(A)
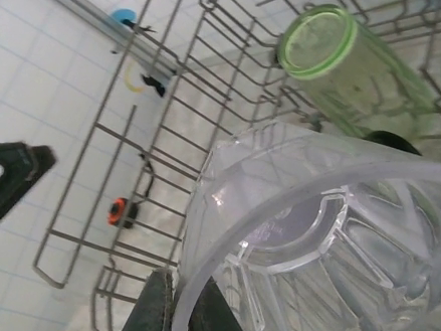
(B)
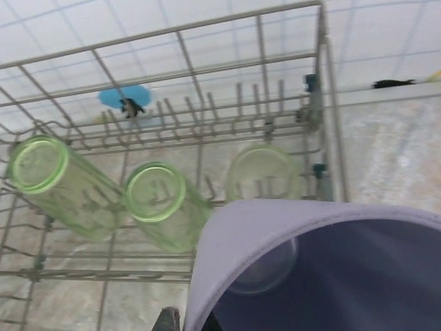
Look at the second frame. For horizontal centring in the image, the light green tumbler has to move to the right.
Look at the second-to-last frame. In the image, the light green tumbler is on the right.
